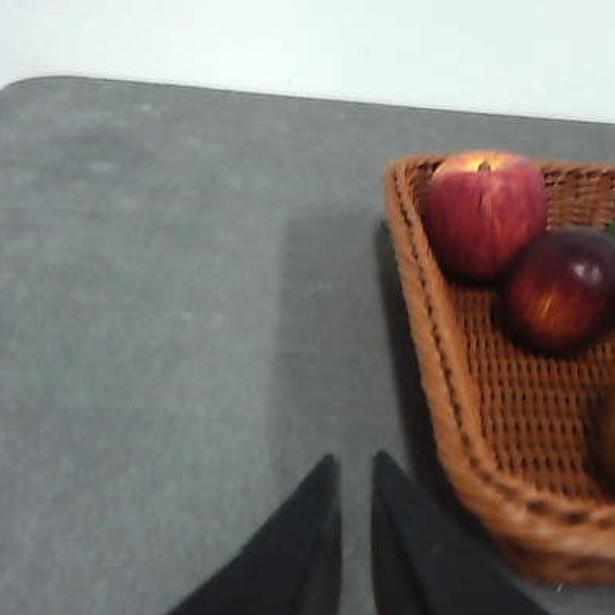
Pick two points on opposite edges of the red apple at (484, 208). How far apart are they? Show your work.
True size ≈ 7.2 cm
Endpoints: (484, 152), (484, 281)
Size in the image = 281 - 152 = 129 px
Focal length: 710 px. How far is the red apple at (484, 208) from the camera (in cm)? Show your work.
Depth = focal length · true size / size in the image = 710 · 7.2 / 129 = 39.6 cm
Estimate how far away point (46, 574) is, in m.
0.243
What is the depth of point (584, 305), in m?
0.335
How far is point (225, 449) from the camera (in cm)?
30.0
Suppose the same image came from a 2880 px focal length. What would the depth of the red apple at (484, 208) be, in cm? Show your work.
Depth = focal length · true size / size in the image = 2880 · 7.2 / 129 = 160.7 cm
